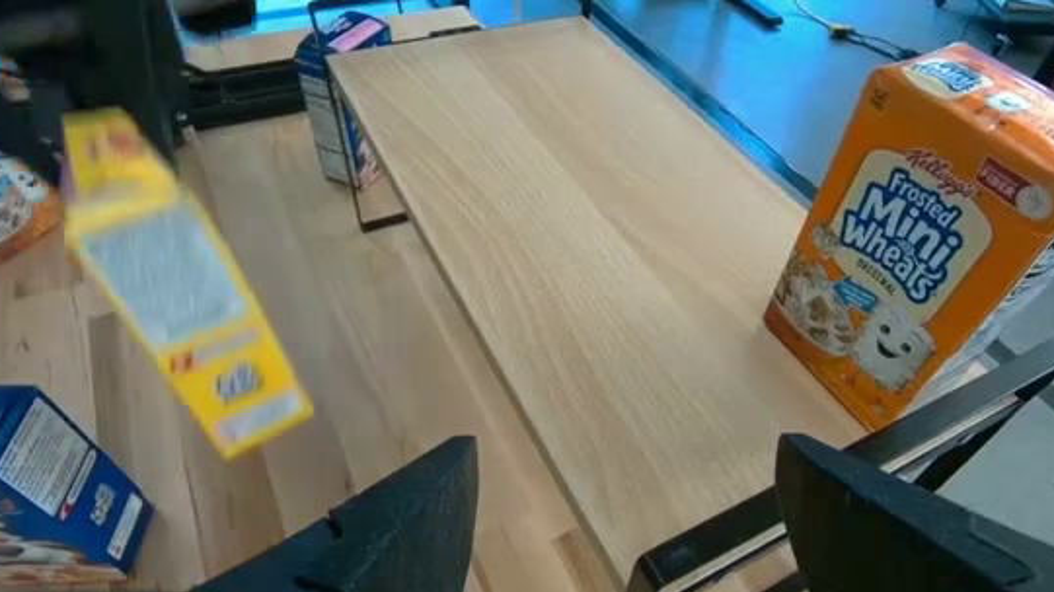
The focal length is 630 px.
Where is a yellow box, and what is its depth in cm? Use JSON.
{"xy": [145, 242], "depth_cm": 21.8}
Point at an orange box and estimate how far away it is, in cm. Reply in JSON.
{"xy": [980, 174], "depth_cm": 18.2}
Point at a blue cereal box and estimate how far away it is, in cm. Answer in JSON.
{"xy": [45, 513], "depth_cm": 27.5}
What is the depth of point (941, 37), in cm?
293.6
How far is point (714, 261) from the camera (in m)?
0.313
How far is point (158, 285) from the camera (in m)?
0.227
